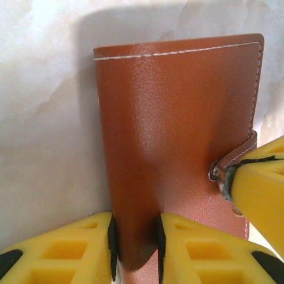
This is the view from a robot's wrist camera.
Q1. how far is the card holder seen at <177, 137> off the gripper centerline, left or right? Use centimeters. Leave out the unit. Use signs: + is left.
A1. -1.3

Q2. How far off is the card holder seen at <177, 137> from whoever took this picture? Use centimeters. Leave out the unit.
A2. 8.4

Q3. Give the vertical distance between the gripper's pointing direction and the card holder seen at <177, 137> in the hand-mounted camera view. Use centimeters. Leave out the unit. Positive means down.
A3. -3.4

